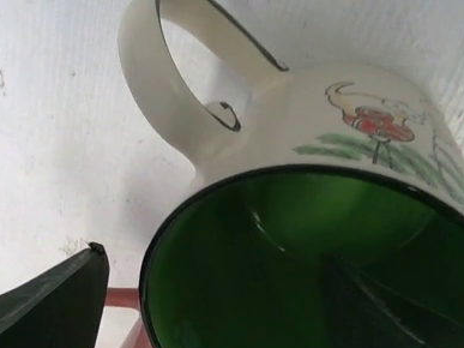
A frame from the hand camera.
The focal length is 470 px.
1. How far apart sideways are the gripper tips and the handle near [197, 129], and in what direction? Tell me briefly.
Best guess: 0.1in left.
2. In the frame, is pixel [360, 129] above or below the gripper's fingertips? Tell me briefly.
In the frame, pixel [360, 129] is above the gripper's fingertips.
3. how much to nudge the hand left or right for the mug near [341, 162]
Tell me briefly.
Just about 1.2in right.
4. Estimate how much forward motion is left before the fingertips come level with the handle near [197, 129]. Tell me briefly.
I'd say 0.5in.
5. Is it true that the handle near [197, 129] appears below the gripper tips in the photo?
No.
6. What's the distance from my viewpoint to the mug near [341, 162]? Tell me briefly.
Somewhere near 4.1in.
